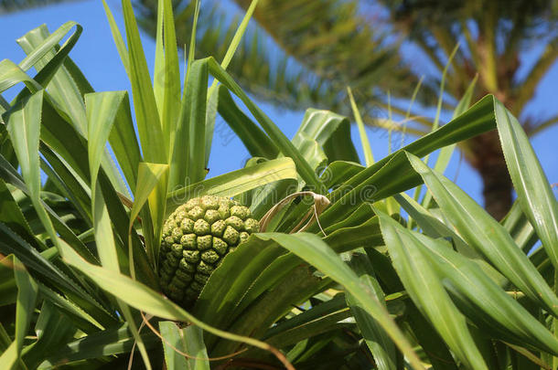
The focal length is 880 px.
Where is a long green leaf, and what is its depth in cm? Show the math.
Location: (529, 180)
Edges: (498, 101), (556, 268)
Apparent size = sqrt((556 - 498)**2 + (268 - 101)**2) = 177 px
True size ~ 31.6 cm
Depth = focal length * true size / apparent size = 880 * 31.6 / 177 = 157.1 cm
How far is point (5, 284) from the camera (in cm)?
157.9
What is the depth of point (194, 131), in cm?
181.7
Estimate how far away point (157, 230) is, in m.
1.69
